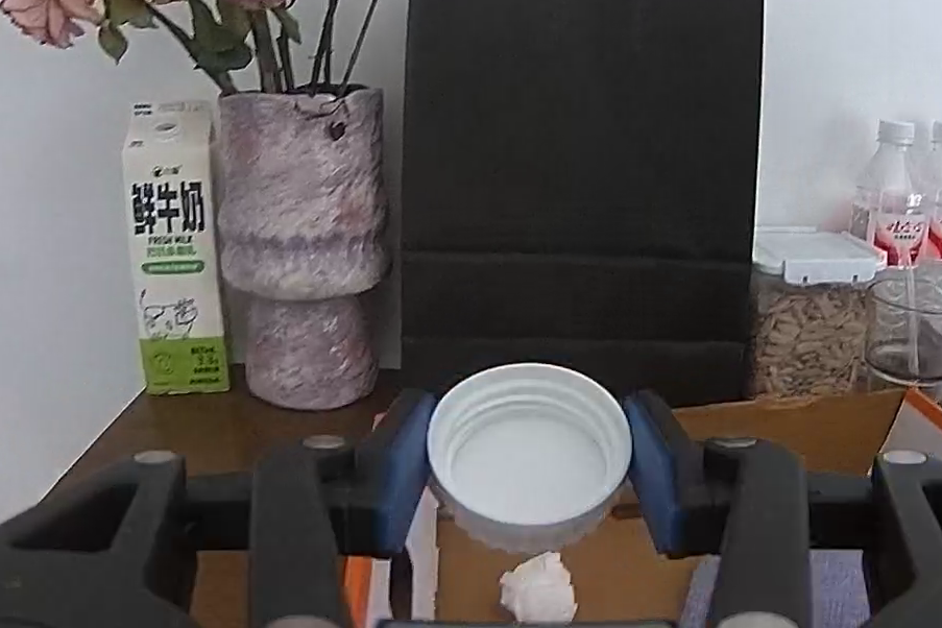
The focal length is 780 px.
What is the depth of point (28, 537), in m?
0.070
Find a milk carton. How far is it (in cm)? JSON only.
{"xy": [164, 155], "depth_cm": 54.8}
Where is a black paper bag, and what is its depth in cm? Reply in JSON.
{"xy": [581, 118], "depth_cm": 54.4}
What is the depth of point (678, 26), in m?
0.529
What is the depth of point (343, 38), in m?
0.618
